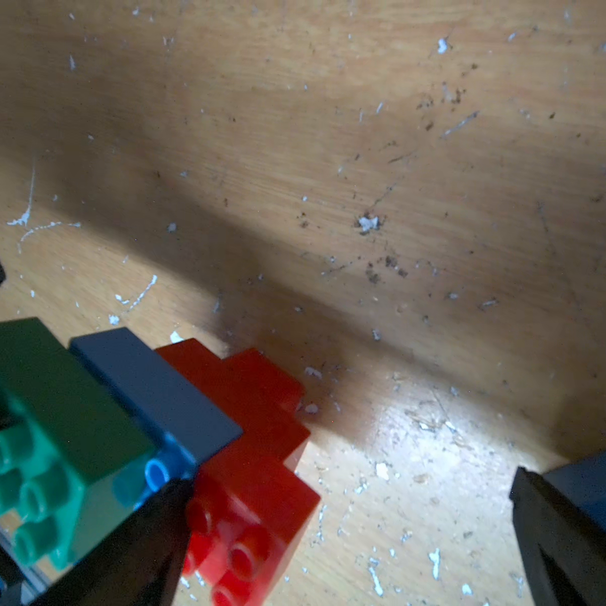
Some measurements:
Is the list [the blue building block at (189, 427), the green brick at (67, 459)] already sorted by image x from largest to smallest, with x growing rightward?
yes
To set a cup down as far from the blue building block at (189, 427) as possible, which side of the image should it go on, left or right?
right
